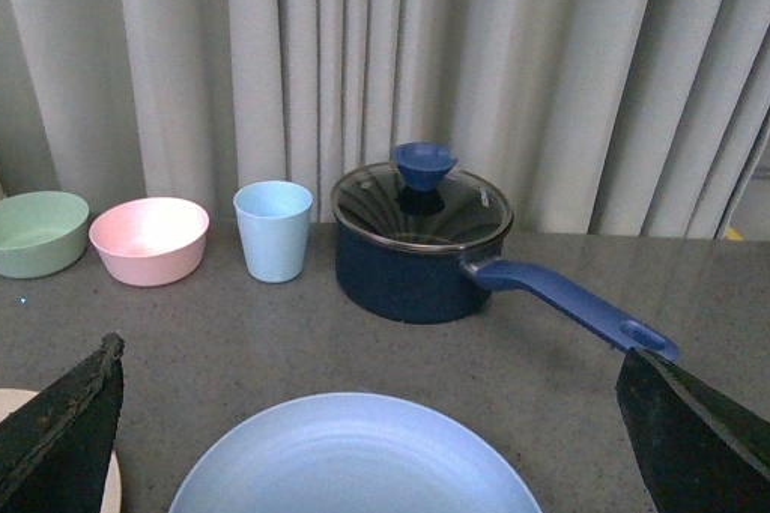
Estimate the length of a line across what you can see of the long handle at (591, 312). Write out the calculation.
Actual span: about 16.4 cm
Opposite edges: (478, 262), (677, 350)
Span in pixels = sqrt((677 - 478)^2 + (350 - 262)^2) = 218 px
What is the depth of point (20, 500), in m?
0.070
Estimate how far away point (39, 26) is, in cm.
58.8
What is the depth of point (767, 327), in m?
0.547
